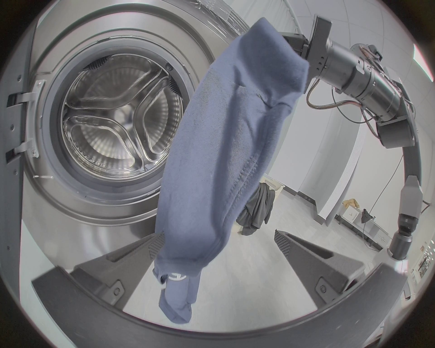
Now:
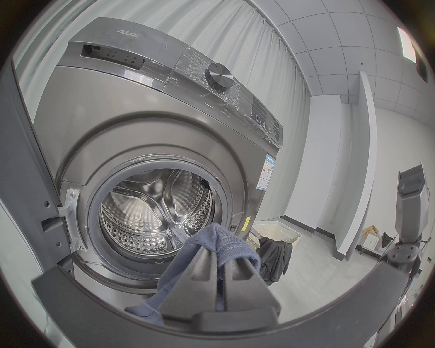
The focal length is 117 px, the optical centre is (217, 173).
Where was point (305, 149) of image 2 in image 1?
[295, 113]
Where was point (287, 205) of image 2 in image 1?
[271, 166]
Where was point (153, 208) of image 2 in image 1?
[125, 141]
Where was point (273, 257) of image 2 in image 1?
[254, 198]
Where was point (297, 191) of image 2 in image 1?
[282, 154]
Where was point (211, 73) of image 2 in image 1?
out of view
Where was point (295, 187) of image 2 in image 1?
[280, 149]
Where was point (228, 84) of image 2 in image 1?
out of view
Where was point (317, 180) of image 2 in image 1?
[304, 145]
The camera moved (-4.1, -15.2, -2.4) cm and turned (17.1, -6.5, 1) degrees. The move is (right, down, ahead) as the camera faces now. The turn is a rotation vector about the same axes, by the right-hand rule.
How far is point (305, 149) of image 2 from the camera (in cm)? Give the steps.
Same point in image 1: (295, 113)
Lens distortion: too large to triangulate
Depth by eye ~ 205.3 cm
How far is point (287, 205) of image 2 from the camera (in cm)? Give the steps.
Same point in image 1: (271, 166)
Lens distortion: too large to triangulate
Depth by eye ~ 216.1 cm
